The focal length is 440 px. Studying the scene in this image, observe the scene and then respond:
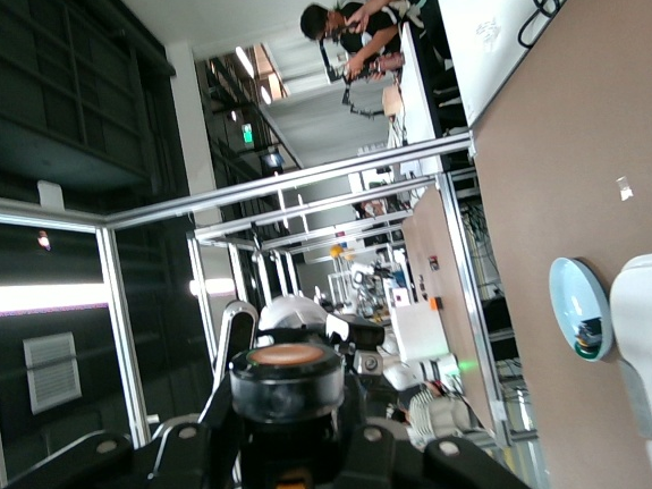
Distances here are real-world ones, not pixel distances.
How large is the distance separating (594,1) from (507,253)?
0.70m

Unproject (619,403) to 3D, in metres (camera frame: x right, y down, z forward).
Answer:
(0.486, 0.263, 0.726)

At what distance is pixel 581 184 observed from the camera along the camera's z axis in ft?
2.30

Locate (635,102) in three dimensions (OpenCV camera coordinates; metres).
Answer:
(0.375, -0.172, 0.527)

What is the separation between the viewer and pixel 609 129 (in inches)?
23.35

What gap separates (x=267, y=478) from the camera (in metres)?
0.12

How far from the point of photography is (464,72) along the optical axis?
119.0cm

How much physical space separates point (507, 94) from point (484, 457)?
0.96m

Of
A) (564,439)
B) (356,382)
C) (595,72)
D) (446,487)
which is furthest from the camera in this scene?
(564,439)

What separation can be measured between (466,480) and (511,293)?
1.19 m

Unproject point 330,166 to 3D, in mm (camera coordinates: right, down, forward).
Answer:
(14, -240, 1344)

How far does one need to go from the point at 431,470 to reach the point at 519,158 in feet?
3.11

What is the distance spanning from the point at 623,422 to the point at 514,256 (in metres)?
0.46

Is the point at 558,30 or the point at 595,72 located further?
the point at 558,30

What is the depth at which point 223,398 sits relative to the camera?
13.8cm

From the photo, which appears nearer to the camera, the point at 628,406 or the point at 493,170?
the point at 628,406

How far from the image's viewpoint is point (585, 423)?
88.1 cm

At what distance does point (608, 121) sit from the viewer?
1.934ft

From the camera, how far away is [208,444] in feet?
0.37

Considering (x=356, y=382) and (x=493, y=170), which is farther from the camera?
(x=493, y=170)

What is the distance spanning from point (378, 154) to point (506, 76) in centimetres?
47.7

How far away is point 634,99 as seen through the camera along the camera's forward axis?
52.8cm

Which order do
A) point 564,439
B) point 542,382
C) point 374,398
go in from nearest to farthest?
point 374,398 < point 564,439 < point 542,382
